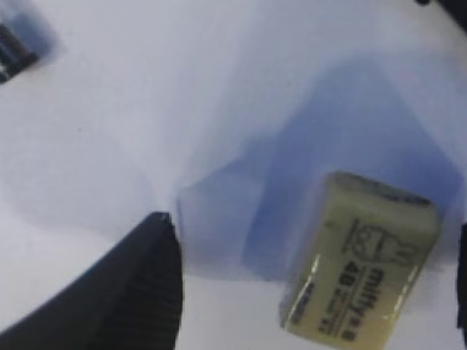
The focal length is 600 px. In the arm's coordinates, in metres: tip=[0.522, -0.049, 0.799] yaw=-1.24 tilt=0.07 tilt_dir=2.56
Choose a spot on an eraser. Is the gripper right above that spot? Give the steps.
Eraser: pixel (360, 264)
Spot straight below the gripper: (315, 227)
Error right in the image ≈ 0.009 m
Error up in the image ≈ -0.002 m
Image right, in the arm's axes = (cos(yaw), sin(yaw)) = (cos(-1.24), sin(-1.24)) = (0.325, -0.946)
Image up, in the arm's axes = (-sin(yaw), cos(yaw)) = (0.946, 0.325)
Move = error right × image right + error up × image up = 0.009 × (0.325, -0.946) + (-0.002) × (0.946, 0.325) = (0.001, -0.009) m
Goal = tip + move = (0.522, -0.049) + (0.001, -0.009) = (0.523, -0.058) m
Distance to move = √(0.001² + (-0.009)²) = 0.009 m
Lined up (within 0.02 m)? 0.009 < 0.02, so yes
